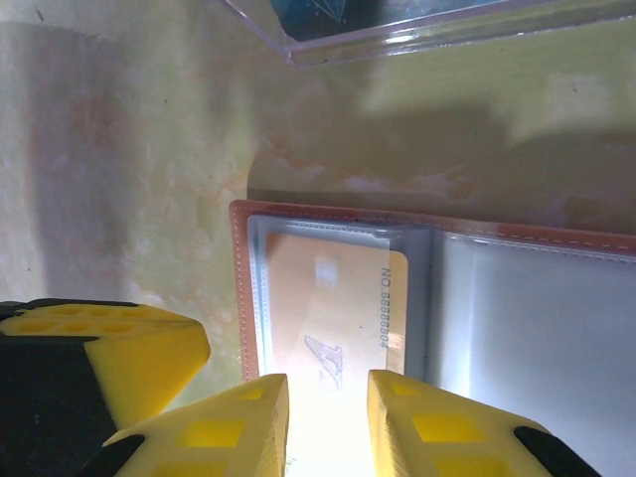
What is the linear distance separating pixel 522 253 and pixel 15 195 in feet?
1.269

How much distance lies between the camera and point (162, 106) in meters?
0.179

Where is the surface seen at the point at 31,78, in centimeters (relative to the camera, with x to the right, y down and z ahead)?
(-19.6, -10.9, 25.9)

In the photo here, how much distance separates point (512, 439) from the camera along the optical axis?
0.196 feet

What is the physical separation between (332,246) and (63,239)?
251 millimetres

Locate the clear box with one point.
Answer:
(328,20)

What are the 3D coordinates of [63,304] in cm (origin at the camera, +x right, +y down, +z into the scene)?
(-10.1, 2.6, 15.0)

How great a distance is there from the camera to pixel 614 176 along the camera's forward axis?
0.086 m

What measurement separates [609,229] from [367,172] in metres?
0.065

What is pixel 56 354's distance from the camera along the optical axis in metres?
0.110

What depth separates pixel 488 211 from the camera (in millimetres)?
103

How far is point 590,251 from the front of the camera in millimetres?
84

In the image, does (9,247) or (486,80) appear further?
(9,247)

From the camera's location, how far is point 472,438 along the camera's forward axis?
0.064 meters

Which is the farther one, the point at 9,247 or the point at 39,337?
the point at 9,247

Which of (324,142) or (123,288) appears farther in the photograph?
(123,288)

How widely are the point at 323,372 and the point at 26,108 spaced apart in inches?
11.45

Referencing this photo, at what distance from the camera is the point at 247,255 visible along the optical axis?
6.02 inches
